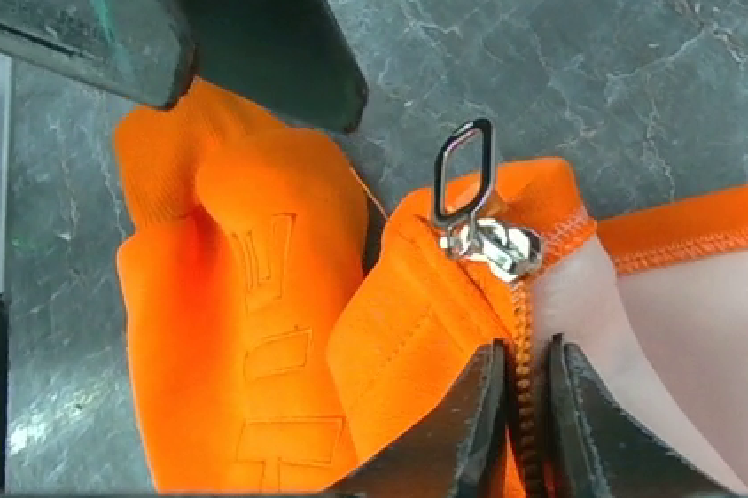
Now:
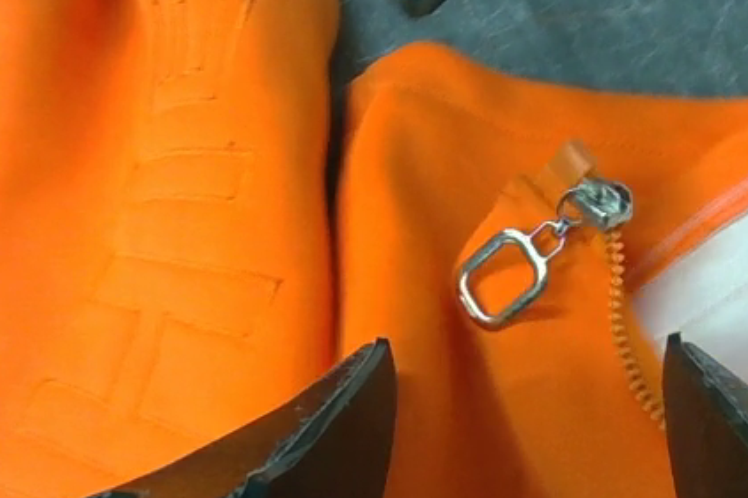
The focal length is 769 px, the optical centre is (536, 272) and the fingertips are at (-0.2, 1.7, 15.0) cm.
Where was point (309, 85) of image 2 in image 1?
[344, 270]
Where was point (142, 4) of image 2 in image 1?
[229, 239]
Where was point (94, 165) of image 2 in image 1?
[220, 361]
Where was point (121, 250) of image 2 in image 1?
[247, 419]
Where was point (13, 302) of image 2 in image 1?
[185, 474]
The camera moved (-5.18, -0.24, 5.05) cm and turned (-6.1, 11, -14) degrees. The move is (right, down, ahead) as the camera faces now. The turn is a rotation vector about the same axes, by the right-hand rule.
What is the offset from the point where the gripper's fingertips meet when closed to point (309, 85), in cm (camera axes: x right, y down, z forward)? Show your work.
In image 1: (344, 270)
Lens distortion: small
Without the rotation = (344, 270) rotated by (6.1, -11, 14) degrees = (193, 116)
Shift in x = 193 - 309 = -116 px
Pixels from centre = 193 - 536 = -343 px
Depth = (focal length × move right - pixels from centre × move ahead) / shift = (769 × (-5.18) - (-343) × 5.05) / (-116) = (-3983.42 - (-1732.15)) / (-116) = -2251.27 / (-116) = 19.4 cm
Right of the camera = (x - centre x) × depth / focal length = (309 - 536) × 19.4 / 769 = -5.7 cm
Down from the camera = (y - centre y) × depth / focal length = (85 - 272) × 19.4 / 769 = -4.7 cm
Offset = (right, down, depth) - fingertips = (-5.7, -4.7, 19.4) - (-0.2, 1.7, 15.0) = (-5.5, -6.4, 4.4) cm
Between the fingers? no
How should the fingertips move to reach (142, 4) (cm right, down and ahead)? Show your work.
In image 1: (229, 239)
Lens distortion: small
Without the rotation = (229, 239) rotated by (6.1, -11, 14) degrees = (66, 47)
Shift in x = 66 - 142 = -76 px
Pixels from centre = 66 - 536 = -470 px
Depth = (focal length × move right - pixels from centre × move ahead) / shift = (769 × (-5.18) - (-470) × 5.05) / (-76) = (-3983.42 - (-2373.5)) / (-76) = -1609.92 / (-76) = 21.2 cm
Right of the camera ≈ -11.0 cm
Down from the camera ≈ -7.5 cm
Offset = (right, down, depth) - fingertips = (-11.0, -7.5, 21.2) - (-0.2, 1.7, 15.0) = (-10.8, -9.2, 6.2) cm
Between the fingers? no
